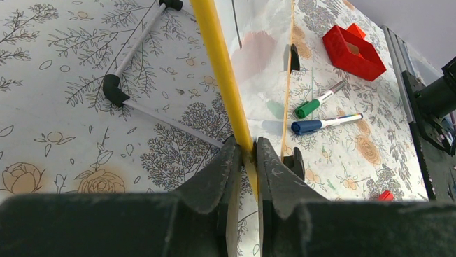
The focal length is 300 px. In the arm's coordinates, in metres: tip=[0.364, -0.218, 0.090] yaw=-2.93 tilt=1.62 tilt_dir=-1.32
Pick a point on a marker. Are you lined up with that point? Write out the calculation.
Marker: pixel (303, 127)
Where the gripper would land, going straight down: (185, 207)
Gap right in the picture ~ 0.109 m
Gap up in the picture ~ 0.112 m
Picture right, in the arm's axes = (cos(yaw), sin(yaw)) = (cos(-2.93), sin(-2.93)) = (-0.978, -0.210)
Picture up, in the arm's axes = (-sin(yaw), cos(yaw)) = (0.210, -0.978)
Move = gap right * picture right + gap up * picture up = 0.109 * (-0.978, -0.210) + 0.112 * (0.210, -0.978) = (-0.083, -0.132) m
Goal = tip + move = (0.364, -0.218) + (-0.083, -0.132) = (0.281, -0.350) m
Length of the move = sqrt((-0.083)**2 + (-0.132)**2) = 0.156 m
Lined up (within 0.02 m)? 0.156 >= 0.02, so no
